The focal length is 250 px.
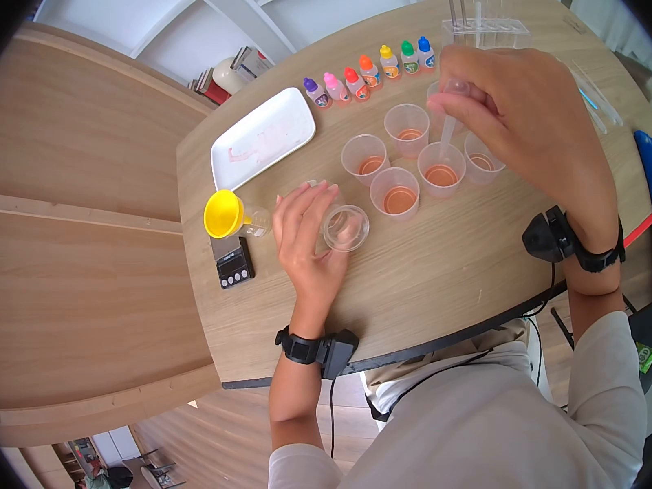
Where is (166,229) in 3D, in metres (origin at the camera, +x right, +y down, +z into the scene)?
(-0.473, -0.048, 0.635)

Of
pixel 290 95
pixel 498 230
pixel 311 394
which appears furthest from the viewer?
pixel 290 95

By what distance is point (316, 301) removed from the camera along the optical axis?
26.6 cm

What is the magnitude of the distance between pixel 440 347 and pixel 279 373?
8.53 inches

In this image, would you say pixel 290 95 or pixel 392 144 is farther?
pixel 290 95

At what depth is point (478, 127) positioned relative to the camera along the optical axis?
4.13 inches

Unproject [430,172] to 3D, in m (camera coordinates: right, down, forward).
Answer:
(0.135, -0.094, 0.297)

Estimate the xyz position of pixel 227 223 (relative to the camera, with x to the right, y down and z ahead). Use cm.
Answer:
(-12.7, -2.7, 30.7)

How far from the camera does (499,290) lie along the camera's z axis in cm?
25.3

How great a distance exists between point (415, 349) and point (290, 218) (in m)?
0.225

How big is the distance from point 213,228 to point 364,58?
12.59 inches

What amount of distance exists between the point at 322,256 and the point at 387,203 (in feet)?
0.402

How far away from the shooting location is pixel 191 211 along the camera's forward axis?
474 mm

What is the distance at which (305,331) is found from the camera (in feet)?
0.923

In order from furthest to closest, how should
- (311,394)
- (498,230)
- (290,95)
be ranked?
(290,95), (311,394), (498,230)

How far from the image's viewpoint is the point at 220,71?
109.6 cm

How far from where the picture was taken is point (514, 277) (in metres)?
0.247

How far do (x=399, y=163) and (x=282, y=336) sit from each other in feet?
0.901

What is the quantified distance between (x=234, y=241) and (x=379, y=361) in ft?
0.950

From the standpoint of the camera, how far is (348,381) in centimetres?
90.5

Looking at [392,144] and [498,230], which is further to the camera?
[392,144]

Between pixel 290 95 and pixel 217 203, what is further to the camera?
pixel 290 95

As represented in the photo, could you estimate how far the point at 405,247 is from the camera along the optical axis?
12.13 inches
